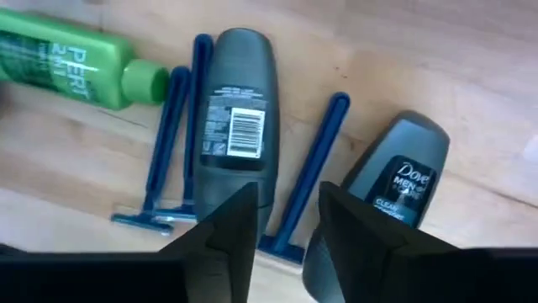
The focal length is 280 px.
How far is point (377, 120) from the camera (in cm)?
14.8
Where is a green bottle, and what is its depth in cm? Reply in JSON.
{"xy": [59, 62], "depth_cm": 13.5}
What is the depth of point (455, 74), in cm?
13.4
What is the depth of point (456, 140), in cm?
14.6
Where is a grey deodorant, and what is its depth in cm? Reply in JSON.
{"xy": [395, 189], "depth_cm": 13.1}
